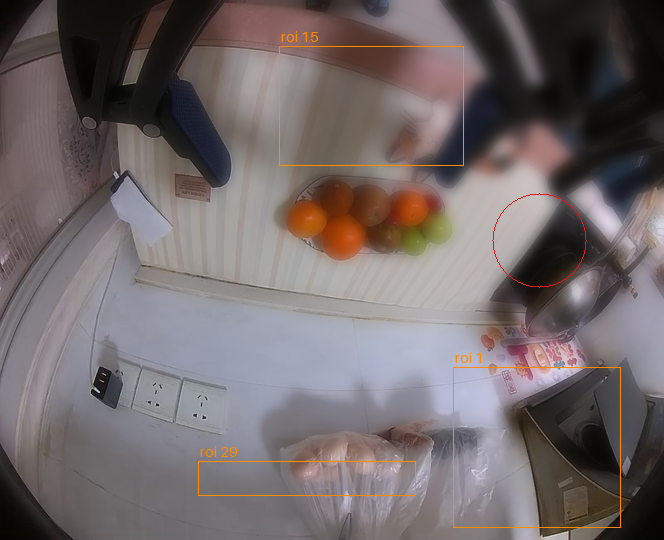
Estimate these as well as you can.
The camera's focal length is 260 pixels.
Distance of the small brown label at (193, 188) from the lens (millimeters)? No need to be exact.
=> 398
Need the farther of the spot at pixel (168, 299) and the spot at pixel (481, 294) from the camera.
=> spot at pixel (481, 294)
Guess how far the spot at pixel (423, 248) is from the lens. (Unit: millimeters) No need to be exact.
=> 452
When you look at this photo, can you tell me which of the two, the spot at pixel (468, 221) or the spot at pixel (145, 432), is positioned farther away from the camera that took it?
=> spot at pixel (468, 221)
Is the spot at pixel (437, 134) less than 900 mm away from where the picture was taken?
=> Yes.
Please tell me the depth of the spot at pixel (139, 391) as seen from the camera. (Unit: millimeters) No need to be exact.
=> 312
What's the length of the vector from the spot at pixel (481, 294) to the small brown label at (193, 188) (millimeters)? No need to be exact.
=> 769
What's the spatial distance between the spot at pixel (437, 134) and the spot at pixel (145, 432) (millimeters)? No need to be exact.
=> 702
